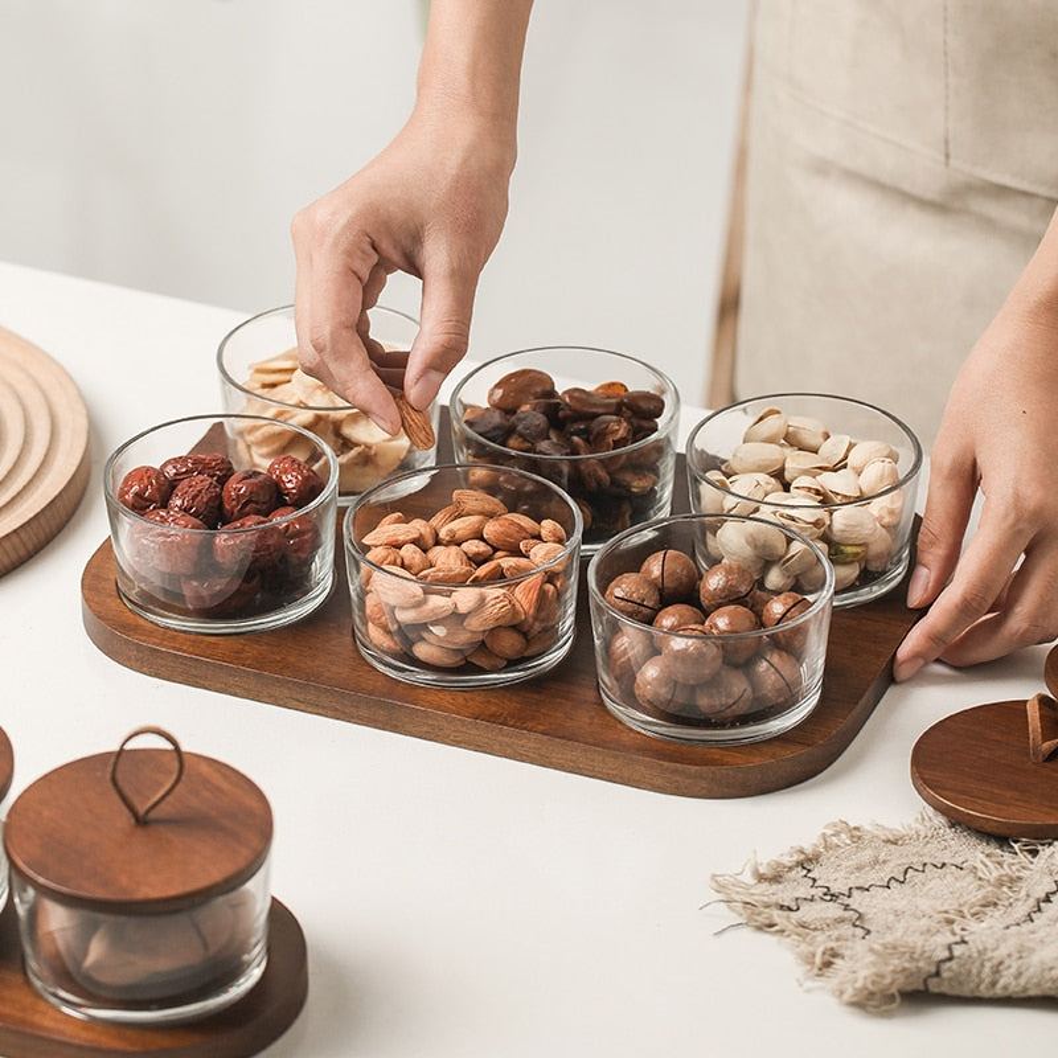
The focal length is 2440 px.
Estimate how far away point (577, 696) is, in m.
0.95
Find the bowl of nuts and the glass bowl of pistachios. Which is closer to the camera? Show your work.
Bowl of nuts: pixel (706, 634), depth ≈ 90.1 cm
Glass bowl of pistachios: pixel (813, 483), depth ≈ 100.1 cm
Depths: 90.1 < 100.1
Answer: bowl of nuts
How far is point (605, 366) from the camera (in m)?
1.12
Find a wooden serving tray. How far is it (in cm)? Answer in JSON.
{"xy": [511, 709], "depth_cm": 94.4}
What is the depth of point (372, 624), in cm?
95.5
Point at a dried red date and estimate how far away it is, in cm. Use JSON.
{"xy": [199, 466], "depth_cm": 100.1}
